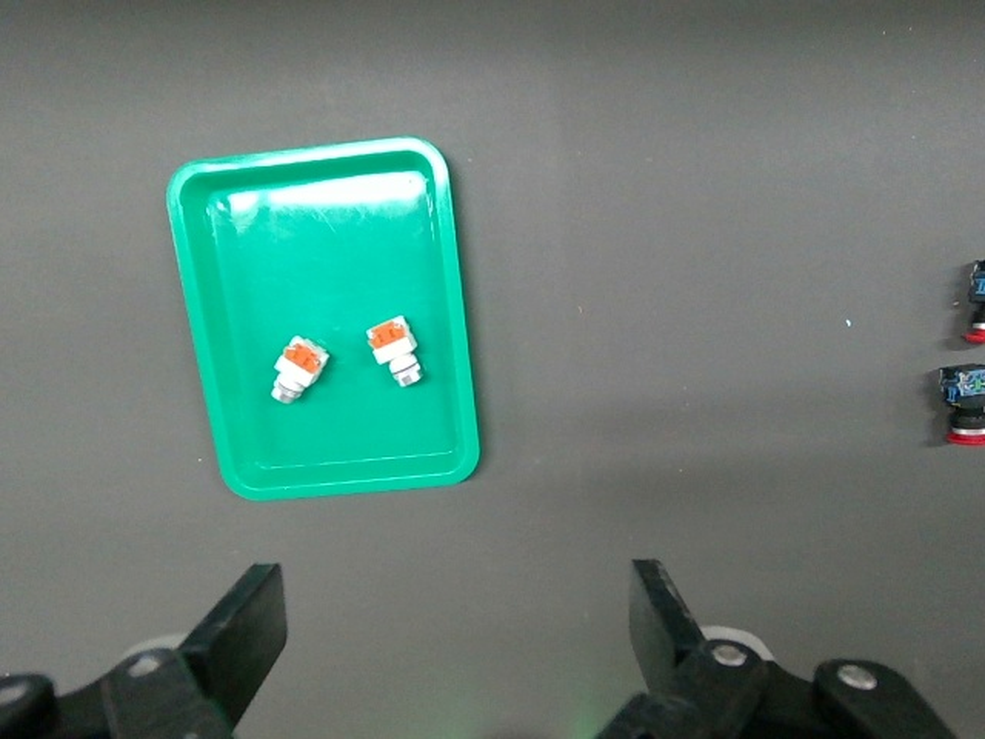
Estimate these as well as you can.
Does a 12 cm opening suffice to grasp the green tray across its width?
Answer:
nope
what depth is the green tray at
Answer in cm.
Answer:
~58 cm
